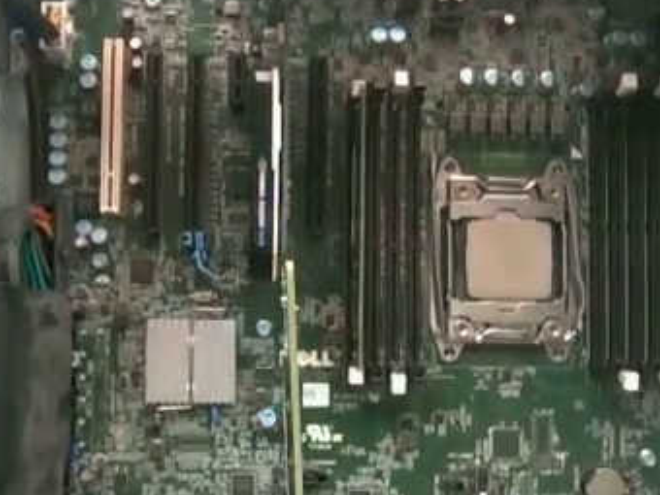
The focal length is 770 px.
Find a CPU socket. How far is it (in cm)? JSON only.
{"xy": [509, 280], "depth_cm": 38.2}
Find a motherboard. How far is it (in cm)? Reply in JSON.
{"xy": [453, 150], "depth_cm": 39.1}
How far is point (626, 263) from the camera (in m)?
0.390
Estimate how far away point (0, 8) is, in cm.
33.1
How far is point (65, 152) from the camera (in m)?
0.382
